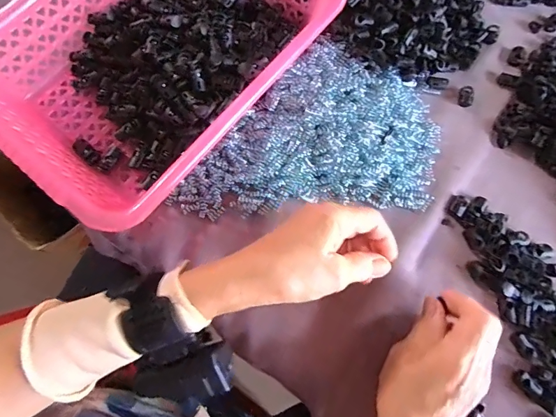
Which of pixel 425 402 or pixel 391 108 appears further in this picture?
pixel 391 108

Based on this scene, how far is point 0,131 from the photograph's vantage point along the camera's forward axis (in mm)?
284

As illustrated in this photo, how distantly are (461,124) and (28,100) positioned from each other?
0.427 metres

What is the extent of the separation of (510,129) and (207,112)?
0.964 feet

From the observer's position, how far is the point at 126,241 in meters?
0.364

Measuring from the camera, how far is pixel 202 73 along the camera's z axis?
0.323 m

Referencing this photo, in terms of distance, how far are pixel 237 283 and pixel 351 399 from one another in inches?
6.70

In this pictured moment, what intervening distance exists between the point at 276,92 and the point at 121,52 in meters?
0.153

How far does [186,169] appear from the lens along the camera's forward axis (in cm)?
29.6

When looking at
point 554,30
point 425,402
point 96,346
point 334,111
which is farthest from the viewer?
point 554,30

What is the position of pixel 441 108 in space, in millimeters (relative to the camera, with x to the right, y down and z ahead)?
(164, -104, 401)

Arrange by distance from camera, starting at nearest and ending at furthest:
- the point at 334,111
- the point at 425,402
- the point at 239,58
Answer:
the point at 425,402, the point at 239,58, the point at 334,111

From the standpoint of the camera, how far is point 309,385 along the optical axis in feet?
1.178

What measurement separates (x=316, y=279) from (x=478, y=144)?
9.49 inches

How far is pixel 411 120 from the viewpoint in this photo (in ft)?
1.265

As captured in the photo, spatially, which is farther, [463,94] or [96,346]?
[463,94]

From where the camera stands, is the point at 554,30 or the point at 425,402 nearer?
the point at 425,402

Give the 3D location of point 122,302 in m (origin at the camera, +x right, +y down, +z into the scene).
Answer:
(-0.104, 0.061, 0.265)

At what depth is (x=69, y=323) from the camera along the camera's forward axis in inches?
10.27

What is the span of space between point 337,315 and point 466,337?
0.101 m

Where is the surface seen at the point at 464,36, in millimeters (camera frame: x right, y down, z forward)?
(196, -184, 410)

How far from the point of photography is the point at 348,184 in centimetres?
37.4

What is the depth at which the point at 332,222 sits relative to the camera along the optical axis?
0.922 feet
